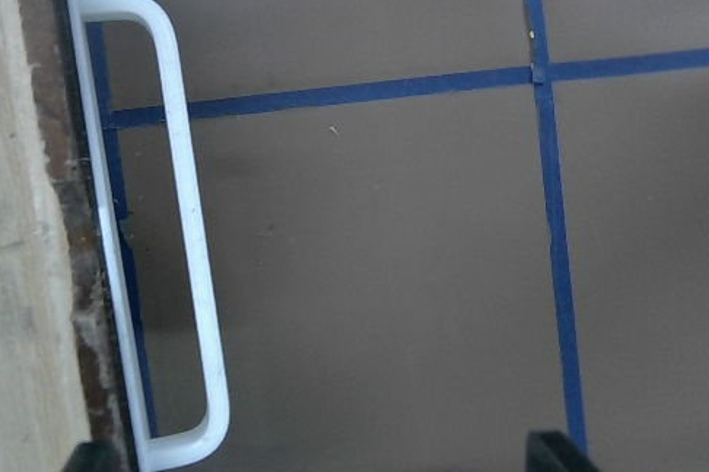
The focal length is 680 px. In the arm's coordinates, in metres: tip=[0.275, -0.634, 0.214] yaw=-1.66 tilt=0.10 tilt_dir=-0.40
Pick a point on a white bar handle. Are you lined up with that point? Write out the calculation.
White bar handle: at (172, 450)
Going straight down, the gripper lands at: (279, 307)
Error right in the picture ≈ -0.044 m
Error up in the picture ≈ -0.029 m
Picture right, in the arm's axes = (cos(yaw), sin(yaw)) = (cos(-1.66), sin(-1.66)) = (-0.089, -0.996)
Picture up, in the arm's axes = (-sin(yaw), cos(yaw)) = (0.996, -0.089)
Move = error right × picture right + error up × picture up = -0.044 × (-0.089, -0.996) + (-0.029) × (0.996, -0.089) = (-0.025, 0.046) m
New position = tip + move = (0.275, -0.634) + (-0.025, 0.046) = (0.250, -0.588) m
Length of the move = √((-0.025)² + 0.046²) = 0.052 m
Lined up (within 0.02 m)? 0.052 ≥ 0.02, so no
